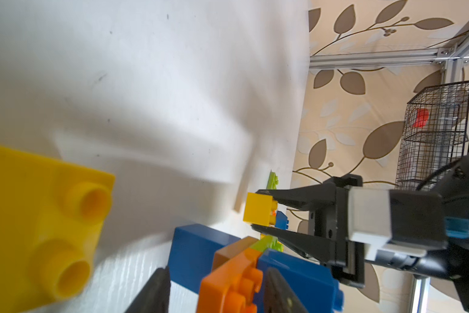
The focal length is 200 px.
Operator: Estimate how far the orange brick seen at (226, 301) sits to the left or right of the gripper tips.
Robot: It comes to 0.3 cm right.
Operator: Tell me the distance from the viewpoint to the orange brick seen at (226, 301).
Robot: The orange brick seen at (226, 301) sits about 7.2 cm away.
